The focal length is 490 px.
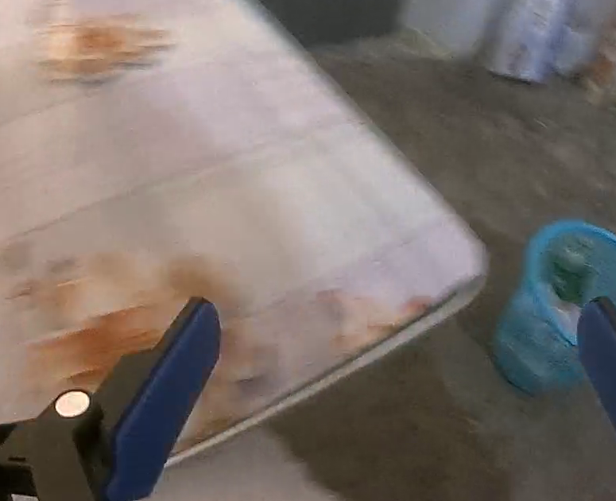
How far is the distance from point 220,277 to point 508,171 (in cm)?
92.0

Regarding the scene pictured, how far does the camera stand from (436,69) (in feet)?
3.924

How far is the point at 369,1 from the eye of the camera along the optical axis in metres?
1.110

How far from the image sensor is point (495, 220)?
902 mm

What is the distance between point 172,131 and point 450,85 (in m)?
1.042

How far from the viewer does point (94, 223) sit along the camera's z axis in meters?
0.241

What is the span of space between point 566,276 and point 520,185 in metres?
0.389

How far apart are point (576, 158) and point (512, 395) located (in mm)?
701

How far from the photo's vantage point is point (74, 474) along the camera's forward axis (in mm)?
62

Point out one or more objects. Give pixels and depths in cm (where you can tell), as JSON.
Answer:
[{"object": "flowered cloth", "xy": [74, 135], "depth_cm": 27.3}, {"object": "blue mesh trash basket", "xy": [560, 318]}]

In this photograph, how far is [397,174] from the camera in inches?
11.68

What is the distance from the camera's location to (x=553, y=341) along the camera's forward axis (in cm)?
57.7

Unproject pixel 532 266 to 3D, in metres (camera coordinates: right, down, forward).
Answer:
(0.292, 0.028, 0.595)

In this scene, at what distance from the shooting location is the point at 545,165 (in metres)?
1.037

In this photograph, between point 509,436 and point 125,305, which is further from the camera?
point 509,436

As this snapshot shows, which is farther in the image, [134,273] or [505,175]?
[505,175]

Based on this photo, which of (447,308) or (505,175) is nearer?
(447,308)

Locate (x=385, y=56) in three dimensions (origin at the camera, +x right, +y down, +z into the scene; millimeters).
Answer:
(192, -502, 1183)
